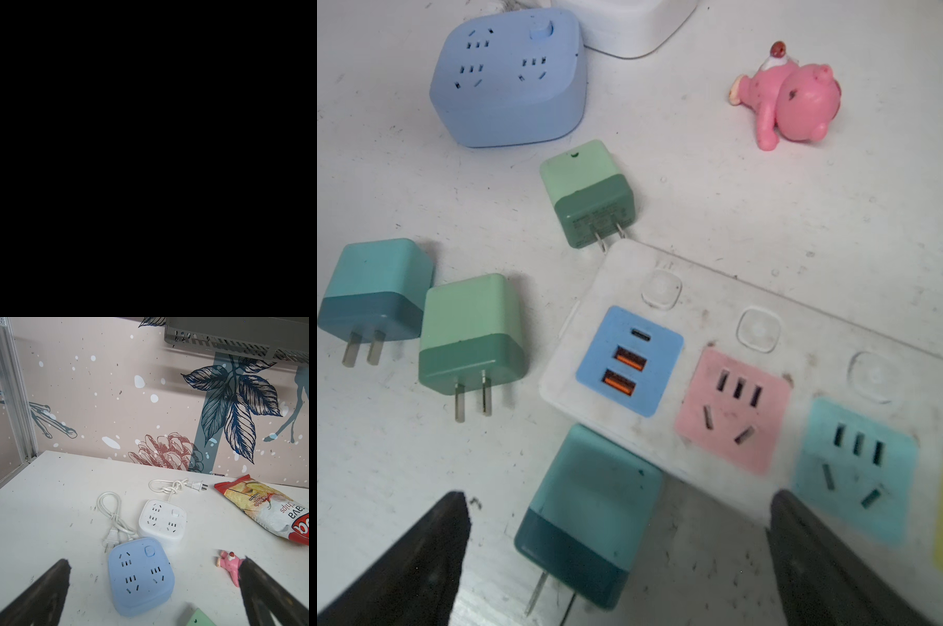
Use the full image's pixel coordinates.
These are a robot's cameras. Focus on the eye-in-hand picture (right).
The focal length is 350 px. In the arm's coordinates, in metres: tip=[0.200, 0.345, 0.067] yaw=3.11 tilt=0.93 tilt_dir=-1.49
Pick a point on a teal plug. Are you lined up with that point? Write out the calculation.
Teal plug: pixel (588, 515)
Where the gripper would land if lowered vertically: (629, 503)
Gap right in the picture ≈ -0.015 m
Gap up in the picture ≈ -0.003 m
Picture right, in the arm's axes = (cos(yaw), sin(yaw)) = (cos(3.11), sin(3.11)) = (-1.000, 0.032)
Picture up, in the arm's axes = (-sin(yaw), cos(yaw)) = (-0.032, -1.000)
Move = gap right * picture right + gap up * picture up = -0.015 * (-1.000, 0.032) + (-0.003) * (-0.032, -1.000) = (0.015, 0.003) m
Target = tip + move = (0.200, 0.345) + (0.015, 0.003) = (0.215, 0.348) m
Length of the move = sqrt(0.015^2 + 0.003^2) = 0.015 m
Lined up (within 0.02 m)? 0.015 < 0.02, so yes
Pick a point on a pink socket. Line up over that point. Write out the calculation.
Pink socket: pixel (732, 407)
Where the gripper would land if lowered vertically: (629, 503)
Gap right in the picture ≈ 0.039 m
Gap up in the picture ≈ 0.029 m
Picture right, in the arm's axes = (cos(yaw), sin(yaw)) = (cos(3.11), sin(3.11)) = (-1.000, 0.032)
Picture up, in the arm's axes = (-sin(yaw), cos(yaw)) = (-0.032, -1.000)
Move = gap right * picture right + gap up * picture up = 0.039 * (-1.000, 0.032) + 0.029 * (-0.032, -1.000) = (-0.040, -0.028) m
Target = tip + move = (0.200, 0.345) + (-0.040, -0.028) = (0.160, 0.317) m
Length of the move = sqrt((-0.040)^2 + (-0.028)^2) = 0.049 m
Already lined up (within 0.02 m)? 0.049 >= 0.02, so no
